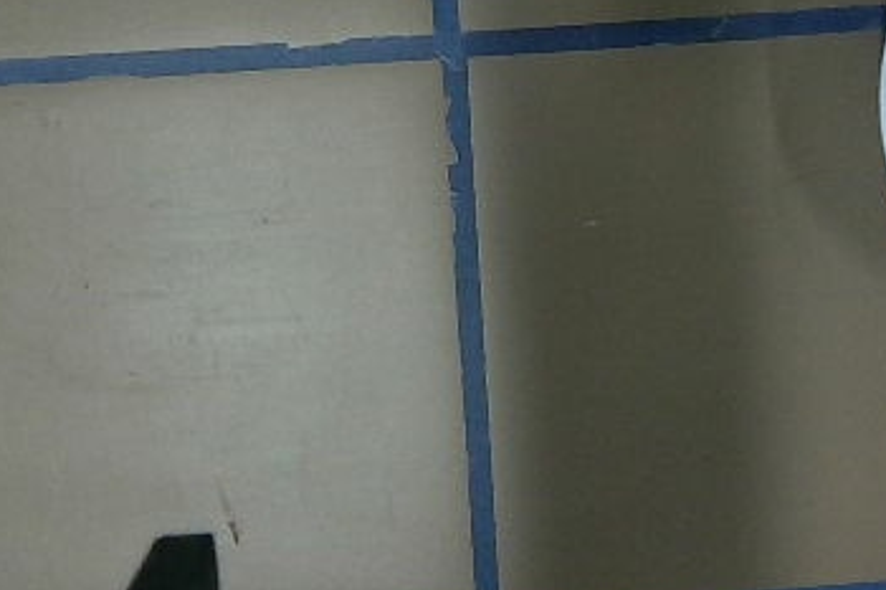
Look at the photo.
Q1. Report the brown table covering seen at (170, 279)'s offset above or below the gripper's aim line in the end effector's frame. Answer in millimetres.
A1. Down 37 mm.

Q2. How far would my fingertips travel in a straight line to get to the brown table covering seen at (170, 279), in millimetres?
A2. ~338 mm.

